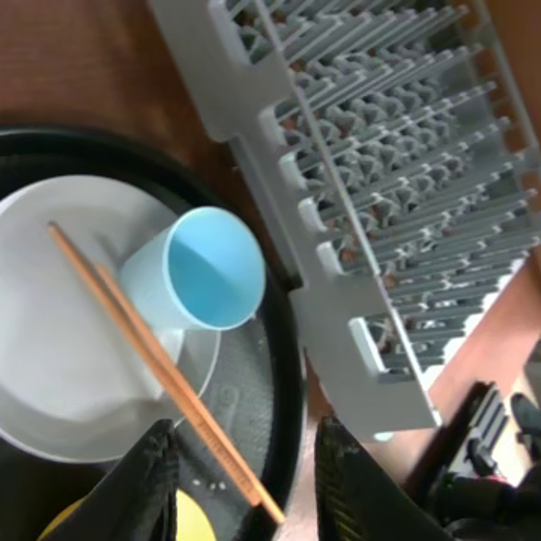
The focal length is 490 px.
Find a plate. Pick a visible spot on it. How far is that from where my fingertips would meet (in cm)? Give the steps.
Where the fingertips would meet: at (245, 444), depth ~ 9.5 cm
Plate: at (57, 383), depth ~ 31.1 cm
Ahead = object depth - fingertip depth = 31.1 - 9.5 = 21.6 cm
Right of the fingertips ~ -12.2 cm
Down from the fingertips ~ 3.8 cm
Distance = sqrt(ahead**2 + right**2 + down**2) = sqrt(21.6**2 + (-12.2)**2 + 3.8**2) = 25.1 cm
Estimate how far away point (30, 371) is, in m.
0.302
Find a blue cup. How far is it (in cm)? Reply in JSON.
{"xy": [194, 275], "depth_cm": 32.3}
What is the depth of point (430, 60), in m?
0.553
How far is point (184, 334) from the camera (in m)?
0.378
